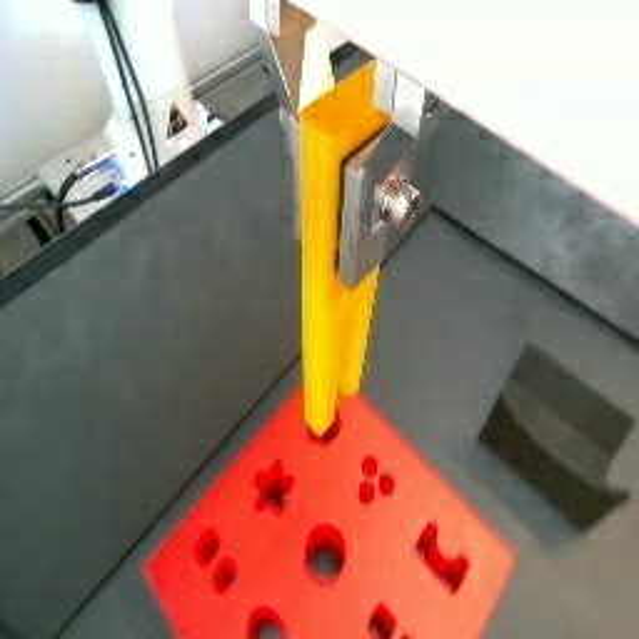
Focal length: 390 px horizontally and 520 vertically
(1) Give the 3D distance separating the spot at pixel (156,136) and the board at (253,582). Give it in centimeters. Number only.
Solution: 44.9
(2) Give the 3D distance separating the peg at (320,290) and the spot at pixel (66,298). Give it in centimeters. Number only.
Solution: 31.0
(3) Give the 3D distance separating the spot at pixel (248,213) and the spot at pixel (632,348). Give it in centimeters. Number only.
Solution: 50.4
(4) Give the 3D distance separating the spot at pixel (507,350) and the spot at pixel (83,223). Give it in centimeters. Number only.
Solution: 49.9
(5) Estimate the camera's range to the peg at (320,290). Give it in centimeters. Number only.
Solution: 15.5
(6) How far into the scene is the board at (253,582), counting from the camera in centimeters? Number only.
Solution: 33.1
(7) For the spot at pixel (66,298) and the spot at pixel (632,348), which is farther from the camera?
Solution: spot at pixel (632,348)
